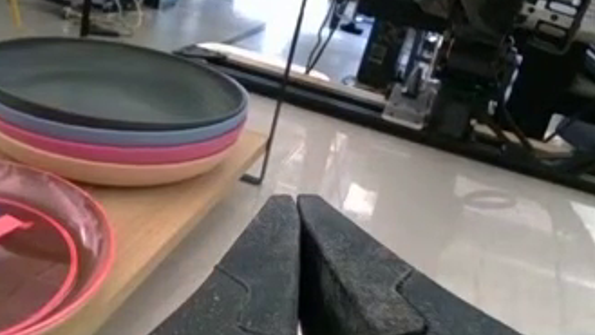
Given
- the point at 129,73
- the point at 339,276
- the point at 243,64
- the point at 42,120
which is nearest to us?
the point at 339,276

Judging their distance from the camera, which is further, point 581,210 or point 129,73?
point 581,210

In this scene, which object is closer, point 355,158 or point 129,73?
point 129,73

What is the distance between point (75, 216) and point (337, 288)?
304 mm

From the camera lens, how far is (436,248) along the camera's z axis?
20.17 inches

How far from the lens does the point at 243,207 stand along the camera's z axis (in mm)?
500

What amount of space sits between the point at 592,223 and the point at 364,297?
25.29 inches

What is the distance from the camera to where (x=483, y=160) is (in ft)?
2.411

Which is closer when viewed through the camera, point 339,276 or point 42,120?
point 339,276

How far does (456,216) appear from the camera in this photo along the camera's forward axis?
1.906 ft

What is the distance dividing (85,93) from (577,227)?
19.47 inches

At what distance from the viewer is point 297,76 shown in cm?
83.5

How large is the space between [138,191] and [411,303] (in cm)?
35.4

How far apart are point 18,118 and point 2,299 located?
0.485 ft

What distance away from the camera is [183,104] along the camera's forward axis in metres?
0.494

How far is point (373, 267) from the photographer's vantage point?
7.8 centimetres

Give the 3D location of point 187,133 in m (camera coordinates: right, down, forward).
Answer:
(-0.076, -0.024, 0.393)

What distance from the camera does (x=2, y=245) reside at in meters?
0.307

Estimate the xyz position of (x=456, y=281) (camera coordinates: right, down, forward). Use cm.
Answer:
(12.1, 8.7, 47.4)

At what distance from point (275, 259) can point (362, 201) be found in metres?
0.488

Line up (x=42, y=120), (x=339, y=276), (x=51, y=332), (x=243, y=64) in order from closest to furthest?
(x=339, y=276) → (x=51, y=332) → (x=42, y=120) → (x=243, y=64)

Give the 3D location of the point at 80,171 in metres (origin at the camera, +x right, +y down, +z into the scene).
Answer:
(-0.147, 0.002, 0.385)

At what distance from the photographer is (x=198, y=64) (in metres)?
0.524
